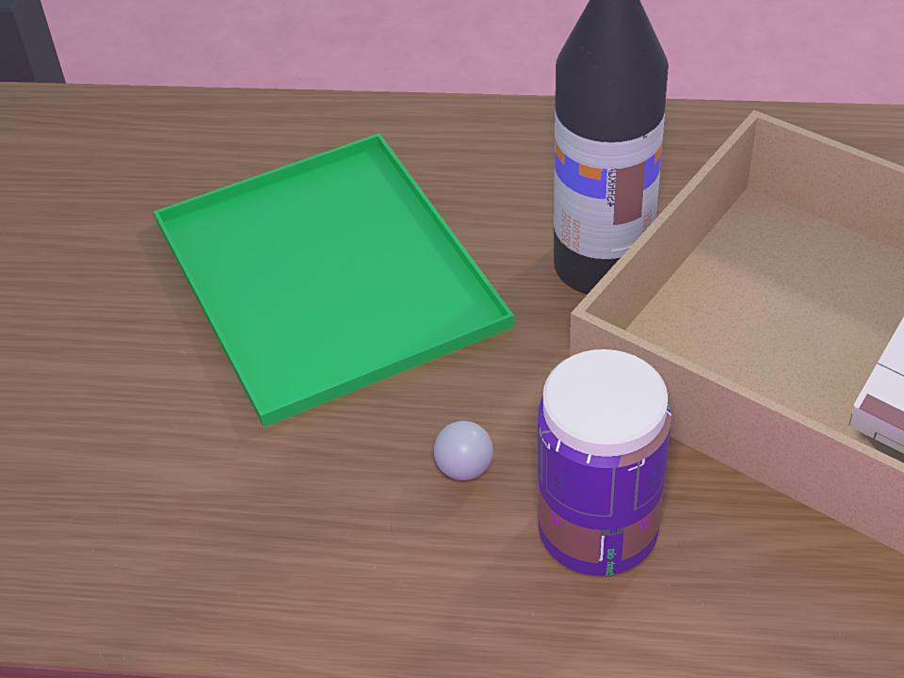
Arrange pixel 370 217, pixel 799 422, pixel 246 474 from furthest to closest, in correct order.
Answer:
pixel 370 217
pixel 246 474
pixel 799 422

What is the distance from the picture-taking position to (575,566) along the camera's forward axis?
883 millimetres

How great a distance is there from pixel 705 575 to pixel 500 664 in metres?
0.145

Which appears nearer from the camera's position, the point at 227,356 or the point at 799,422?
the point at 799,422

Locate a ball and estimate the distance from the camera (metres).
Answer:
(463, 450), 0.918 metres

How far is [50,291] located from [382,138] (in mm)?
299

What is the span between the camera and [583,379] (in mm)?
820

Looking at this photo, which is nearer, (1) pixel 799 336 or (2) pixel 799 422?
(2) pixel 799 422

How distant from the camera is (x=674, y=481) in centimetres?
93.7

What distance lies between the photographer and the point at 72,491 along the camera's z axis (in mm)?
955

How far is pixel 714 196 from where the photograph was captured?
42.01 inches

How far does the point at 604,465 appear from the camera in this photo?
2.627 feet

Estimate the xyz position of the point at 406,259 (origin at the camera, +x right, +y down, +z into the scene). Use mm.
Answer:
(-36, -62, 1089)

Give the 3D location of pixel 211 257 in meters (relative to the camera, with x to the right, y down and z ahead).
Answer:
(-0.190, -0.064, 1.101)

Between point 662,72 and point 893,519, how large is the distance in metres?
0.325

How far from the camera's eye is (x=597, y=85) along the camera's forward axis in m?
0.917

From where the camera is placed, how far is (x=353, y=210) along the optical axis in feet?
3.707

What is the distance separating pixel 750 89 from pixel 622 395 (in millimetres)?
1711
